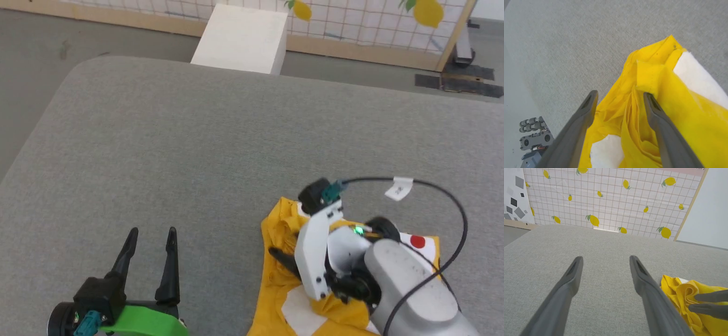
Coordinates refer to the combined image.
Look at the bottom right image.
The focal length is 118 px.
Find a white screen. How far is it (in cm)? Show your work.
Position in the image: (617, 199)
Opposite edges: (530, 204), (690, 204)
Span in the image = 690 − 530 = 160 px
True span ≈ 126.2 cm
Distance = focal length × true span / span in the image = 118 × 126.2 / 160 = 93.1 cm
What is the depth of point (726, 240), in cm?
105.8
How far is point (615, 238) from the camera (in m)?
0.432
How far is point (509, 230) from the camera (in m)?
1.154
